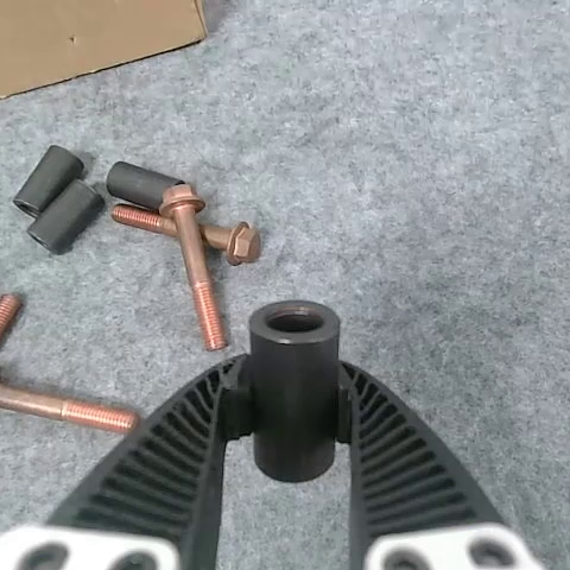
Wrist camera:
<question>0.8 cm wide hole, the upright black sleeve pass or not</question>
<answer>no</answer>
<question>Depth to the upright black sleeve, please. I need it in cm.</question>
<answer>12</answer>
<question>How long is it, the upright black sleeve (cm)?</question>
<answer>4</answer>
